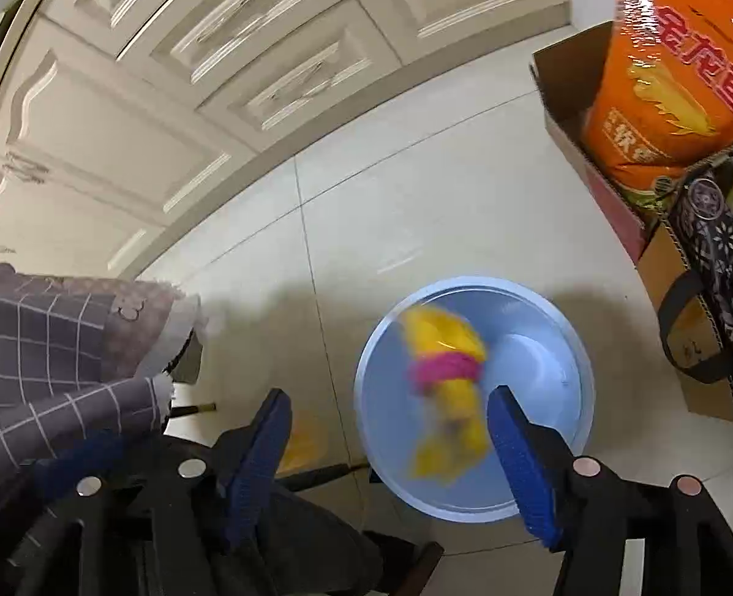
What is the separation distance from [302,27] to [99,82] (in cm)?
42.5

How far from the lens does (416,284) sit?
69.0 centimetres

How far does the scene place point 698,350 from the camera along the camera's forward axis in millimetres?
300

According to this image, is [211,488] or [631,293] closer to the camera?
[211,488]

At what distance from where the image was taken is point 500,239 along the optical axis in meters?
0.63

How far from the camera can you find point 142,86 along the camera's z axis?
577 mm

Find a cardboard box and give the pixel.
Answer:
(569,123)

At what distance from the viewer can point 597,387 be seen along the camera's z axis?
0.50m

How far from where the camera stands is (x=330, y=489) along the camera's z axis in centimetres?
68.6

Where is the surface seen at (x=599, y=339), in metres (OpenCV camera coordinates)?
(0.367, 0.066, 0.513)

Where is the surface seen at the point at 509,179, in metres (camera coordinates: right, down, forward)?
(0.260, -0.219, 0.638)

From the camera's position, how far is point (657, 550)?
1.93 inches

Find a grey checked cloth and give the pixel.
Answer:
(20, 348)

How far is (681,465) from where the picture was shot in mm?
395

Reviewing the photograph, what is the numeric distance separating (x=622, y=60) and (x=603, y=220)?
28.7 centimetres

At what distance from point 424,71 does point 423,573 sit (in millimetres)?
978

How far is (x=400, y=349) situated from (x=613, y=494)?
38.1 centimetres

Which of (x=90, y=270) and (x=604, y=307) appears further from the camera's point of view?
(x=90, y=270)

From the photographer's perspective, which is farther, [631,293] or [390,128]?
[390,128]

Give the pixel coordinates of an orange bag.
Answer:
(686, 60)

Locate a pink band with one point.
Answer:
[448, 369]
